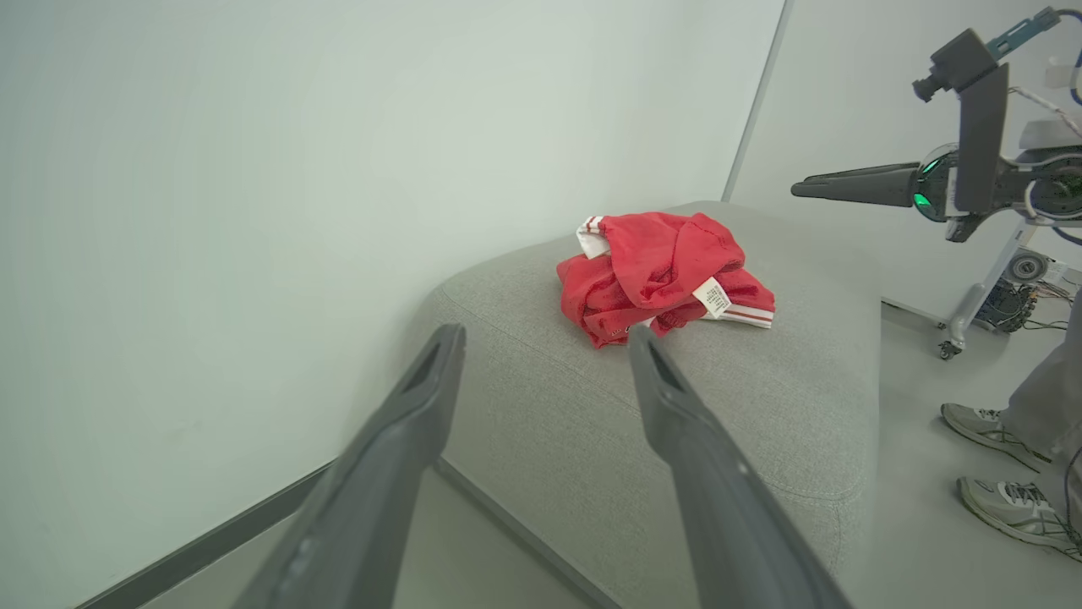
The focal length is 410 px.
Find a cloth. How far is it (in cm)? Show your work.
Pixel: (629, 288)
Edges: (563, 285), (742, 265)
Size in the image = √((742 - 563)² + (285 - 265)²) = 180 px
Actual size ≈ 17.5 cm
Distance from the camera = focal length × actual size / size in the image = 410 × 17.5 / 180 = 39.9 cm
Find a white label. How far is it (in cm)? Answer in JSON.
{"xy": [707, 293], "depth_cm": 36.1}
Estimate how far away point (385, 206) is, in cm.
49.5
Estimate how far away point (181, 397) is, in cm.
39.6
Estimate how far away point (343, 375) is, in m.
0.552
